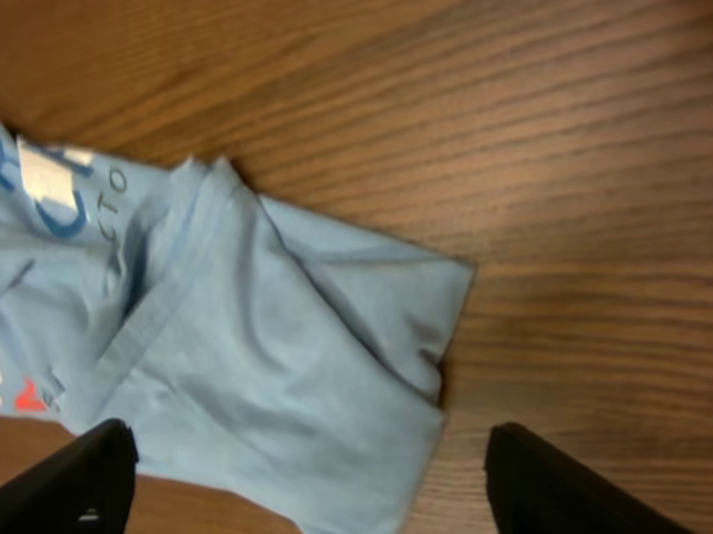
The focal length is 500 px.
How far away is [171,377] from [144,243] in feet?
0.254

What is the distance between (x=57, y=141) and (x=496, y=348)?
0.287m

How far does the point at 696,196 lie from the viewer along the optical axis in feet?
0.661

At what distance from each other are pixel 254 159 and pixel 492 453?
0.201 metres

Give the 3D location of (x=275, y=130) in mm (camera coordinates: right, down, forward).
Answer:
(-42, -70, 252)

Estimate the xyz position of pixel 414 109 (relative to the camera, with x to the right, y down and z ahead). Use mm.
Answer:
(26, -72, 230)

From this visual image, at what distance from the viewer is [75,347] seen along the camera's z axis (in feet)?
0.925

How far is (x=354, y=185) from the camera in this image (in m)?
0.241

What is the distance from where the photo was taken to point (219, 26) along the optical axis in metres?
0.256

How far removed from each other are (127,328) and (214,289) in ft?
0.200

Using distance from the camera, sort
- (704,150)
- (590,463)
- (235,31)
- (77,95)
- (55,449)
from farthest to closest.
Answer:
1. (55,449)
2. (77,95)
3. (235,31)
4. (590,463)
5. (704,150)

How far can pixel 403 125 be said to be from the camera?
232 millimetres

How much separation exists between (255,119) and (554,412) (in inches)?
7.85

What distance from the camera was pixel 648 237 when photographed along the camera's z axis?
20.7 centimetres

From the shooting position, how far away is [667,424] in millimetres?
211

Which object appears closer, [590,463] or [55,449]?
[590,463]

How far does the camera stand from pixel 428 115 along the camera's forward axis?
0.228 metres

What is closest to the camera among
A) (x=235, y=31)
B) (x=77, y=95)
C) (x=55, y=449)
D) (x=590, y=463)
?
(x=590, y=463)

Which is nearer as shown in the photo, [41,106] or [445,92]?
[445,92]

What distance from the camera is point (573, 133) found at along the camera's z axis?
0.695 feet

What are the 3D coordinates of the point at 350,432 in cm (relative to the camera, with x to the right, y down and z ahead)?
(-0.4, 8.4, 25.2)

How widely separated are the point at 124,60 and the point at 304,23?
0.115m

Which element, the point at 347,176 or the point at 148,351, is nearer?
the point at 347,176
